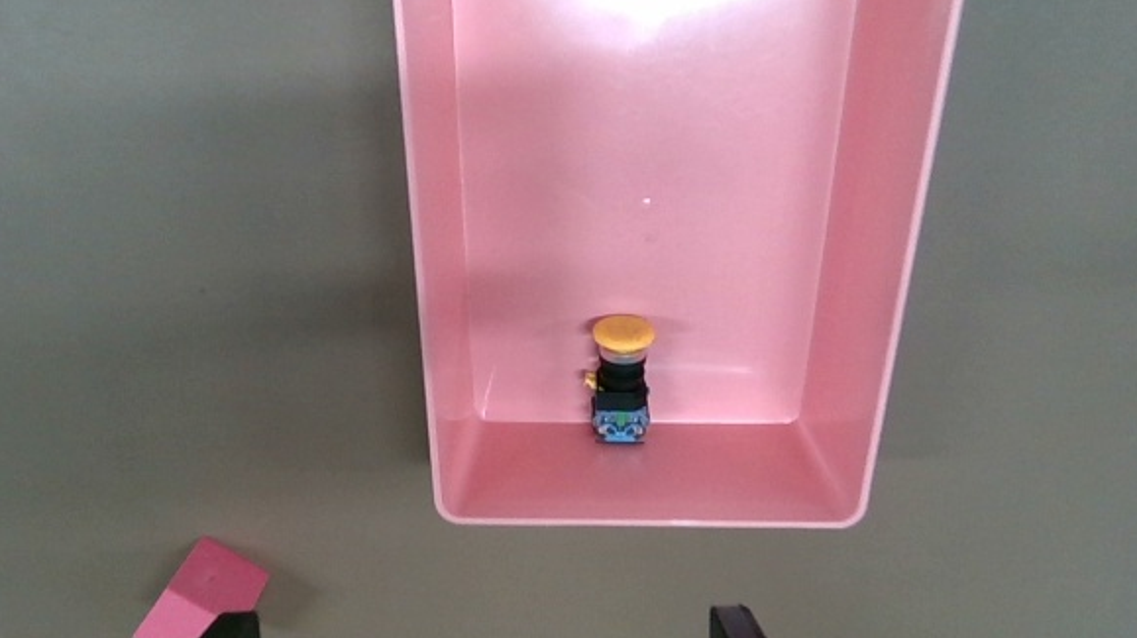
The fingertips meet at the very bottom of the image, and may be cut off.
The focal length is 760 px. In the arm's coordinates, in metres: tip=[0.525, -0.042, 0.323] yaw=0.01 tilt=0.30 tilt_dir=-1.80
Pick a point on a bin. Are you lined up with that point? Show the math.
Bin: at (900, 222)
Spot straight below the gripper: (551, 226)
Offset right in the image: about 0.170 m
Offset up in the image: about 0.026 m
Image right, in the arm's axes = (cos(yaw), sin(yaw)) = (cos(0.01), sin(0.01)) = (1.000, 0.010)
Image up, in the arm's axes = (-sin(yaw), cos(yaw)) = (-0.010, 1.000)
Move = offset right * image right + offset up * image up = 0.170 * (1.000, 0.010) + 0.026 * (-0.010, 1.000) = (0.170, 0.028) m
Goal = tip + move = (0.525, -0.042) + (0.170, 0.028) = (0.695, -0.014) m
Distance to move = sqrt(0.170^2 + 0.028^2) = 0.172 m
Lined up (within 0.02 m)? 0.172 >= 0.02, so no
